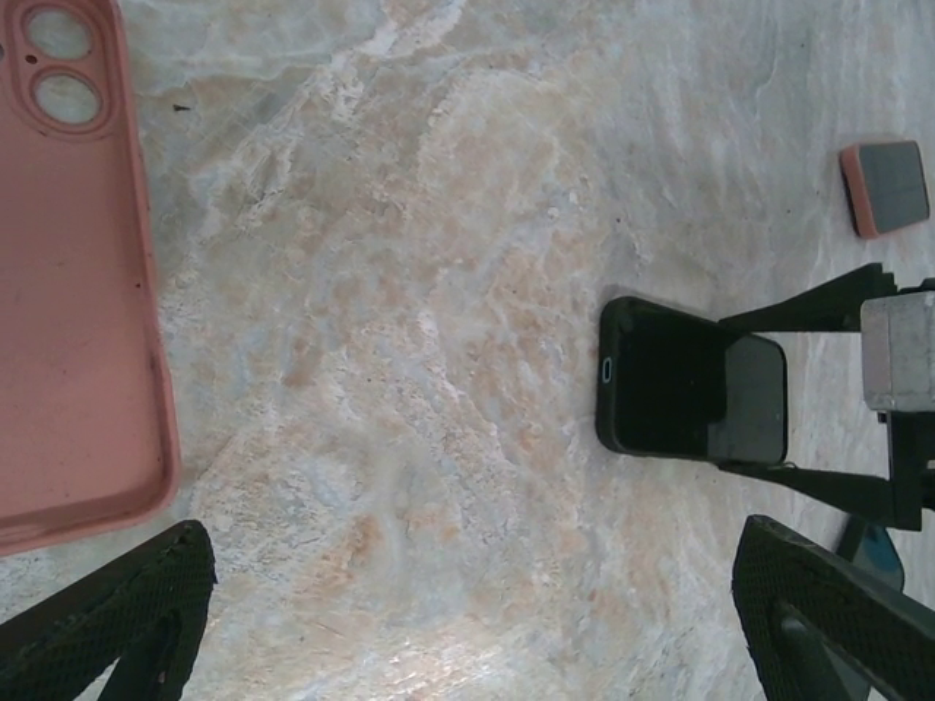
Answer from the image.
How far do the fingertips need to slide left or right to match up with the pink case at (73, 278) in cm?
left by 10.6
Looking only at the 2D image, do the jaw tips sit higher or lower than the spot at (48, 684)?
higher
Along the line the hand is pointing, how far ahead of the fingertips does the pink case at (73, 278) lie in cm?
7.3
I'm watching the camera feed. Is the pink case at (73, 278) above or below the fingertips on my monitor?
above
